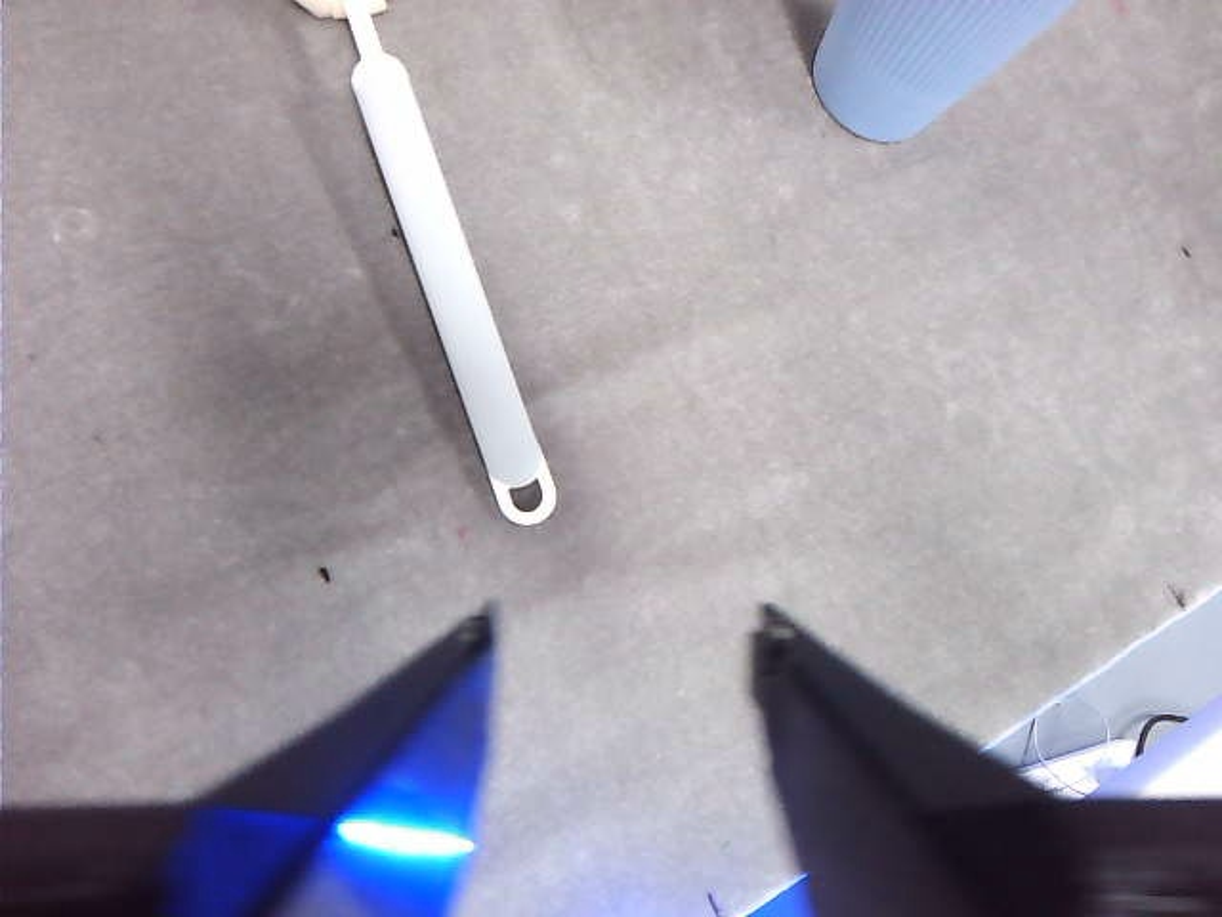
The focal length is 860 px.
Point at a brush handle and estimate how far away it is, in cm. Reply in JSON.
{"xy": [516, 463], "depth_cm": 28.6}
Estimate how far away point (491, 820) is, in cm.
8.8
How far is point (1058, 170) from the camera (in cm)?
38.6
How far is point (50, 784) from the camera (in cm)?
23.6
